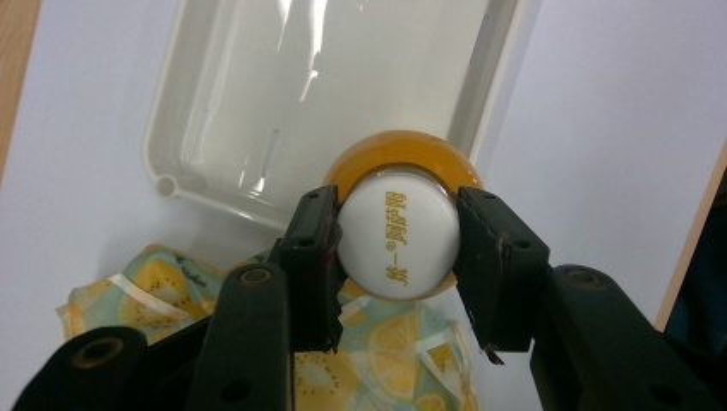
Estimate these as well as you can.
Can you tell me which is farther away, point [64, 216] or point [227, 295]?
Point [64, 216]
Is distance camera to point [666, 173] smaller than 50 centimetres? Yes or no?
Yes
Compute the depth of point [114, 334] in camera coordinates. (Unit: cm) Round it. Spell it out.
Six centimetres
